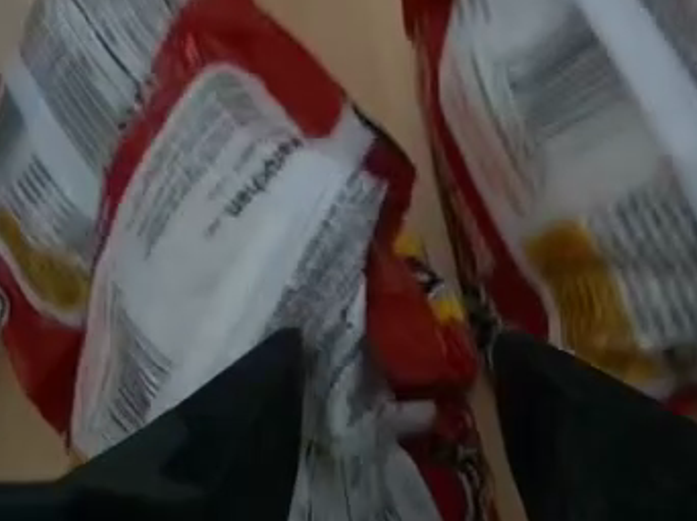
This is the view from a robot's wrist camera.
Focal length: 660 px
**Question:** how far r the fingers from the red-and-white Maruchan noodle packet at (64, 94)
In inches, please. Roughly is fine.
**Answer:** around 4 inches

